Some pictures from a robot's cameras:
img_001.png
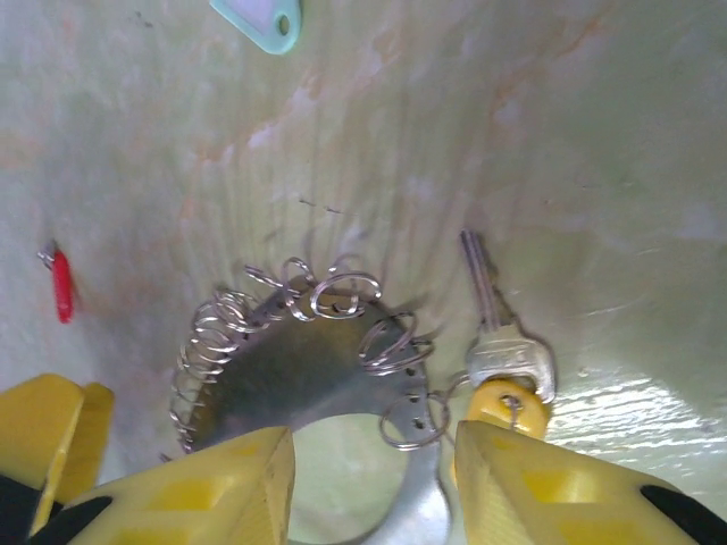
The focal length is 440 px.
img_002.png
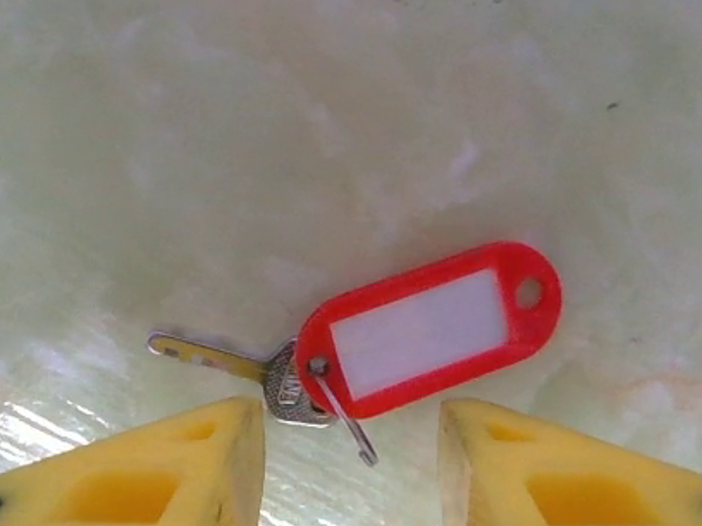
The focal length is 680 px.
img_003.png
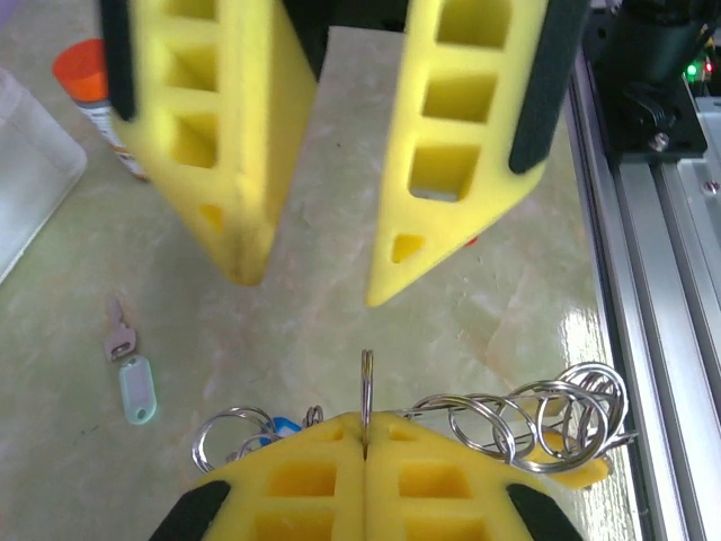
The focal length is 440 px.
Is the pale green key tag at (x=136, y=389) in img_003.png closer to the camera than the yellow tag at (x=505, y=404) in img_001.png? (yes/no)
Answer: No.
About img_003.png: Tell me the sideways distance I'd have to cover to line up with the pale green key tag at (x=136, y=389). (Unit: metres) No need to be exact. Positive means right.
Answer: -0.16
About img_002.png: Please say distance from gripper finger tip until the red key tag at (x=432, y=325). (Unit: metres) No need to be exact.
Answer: 0.03
